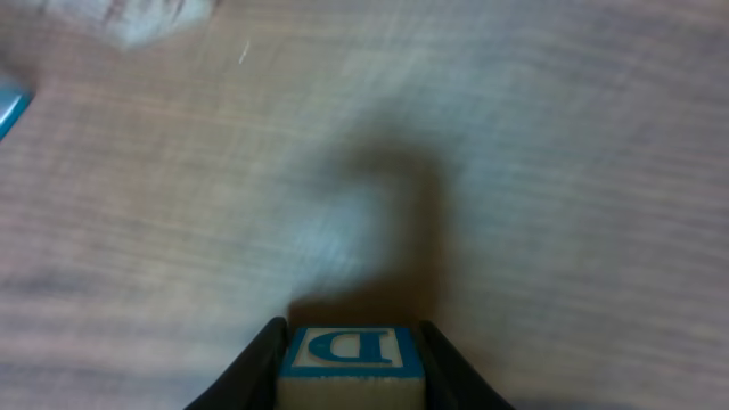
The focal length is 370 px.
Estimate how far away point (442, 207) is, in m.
0.094
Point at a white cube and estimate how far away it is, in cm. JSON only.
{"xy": [353, 368], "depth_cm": 7.2}
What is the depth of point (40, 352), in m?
0.108
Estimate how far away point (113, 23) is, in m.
0.103
